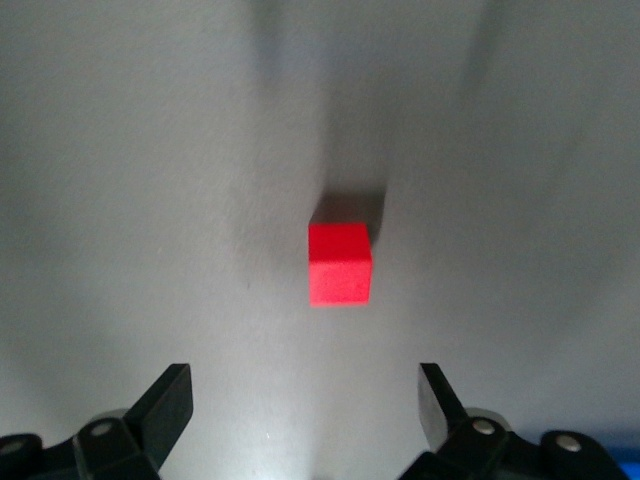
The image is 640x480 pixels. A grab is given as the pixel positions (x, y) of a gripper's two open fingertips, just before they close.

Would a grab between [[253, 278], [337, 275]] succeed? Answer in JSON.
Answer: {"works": false, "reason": "finger_hits_object"}

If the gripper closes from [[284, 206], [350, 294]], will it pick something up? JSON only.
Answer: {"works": true}

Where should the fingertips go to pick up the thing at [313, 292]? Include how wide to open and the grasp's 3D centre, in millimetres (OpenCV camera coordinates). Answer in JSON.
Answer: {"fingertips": [[292, 249], [381, 247]], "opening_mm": 54, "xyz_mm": [9, 4, 235]}

